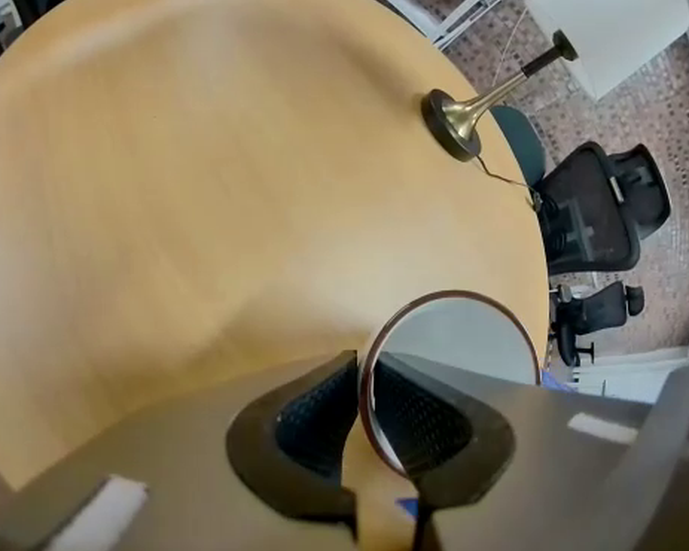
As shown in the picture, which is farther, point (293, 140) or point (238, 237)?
point (293, 140)

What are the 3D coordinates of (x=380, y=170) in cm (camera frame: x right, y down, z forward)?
(3.5, -10.4, 20.4)

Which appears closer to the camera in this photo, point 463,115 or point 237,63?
point 237,63

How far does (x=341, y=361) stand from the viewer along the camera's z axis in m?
0.10

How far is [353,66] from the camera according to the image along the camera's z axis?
0.21m

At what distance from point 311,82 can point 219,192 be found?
0.513 feet

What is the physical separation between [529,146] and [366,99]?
3.197ft

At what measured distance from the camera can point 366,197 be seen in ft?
0.63

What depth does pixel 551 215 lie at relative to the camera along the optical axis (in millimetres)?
677

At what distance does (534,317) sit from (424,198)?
0.35 m

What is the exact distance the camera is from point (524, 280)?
1.140ft

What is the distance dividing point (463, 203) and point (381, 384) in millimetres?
274

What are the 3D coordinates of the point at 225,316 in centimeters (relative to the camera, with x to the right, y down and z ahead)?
(-7.0, 2.5, 12.6)

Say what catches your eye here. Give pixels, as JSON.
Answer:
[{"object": "mug", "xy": [462, 340]}]

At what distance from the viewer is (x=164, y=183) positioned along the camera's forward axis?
114 mm

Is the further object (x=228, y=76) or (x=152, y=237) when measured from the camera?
(x=228, y=76)

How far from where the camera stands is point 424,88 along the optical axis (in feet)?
0.95

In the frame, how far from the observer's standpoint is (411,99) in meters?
0.26
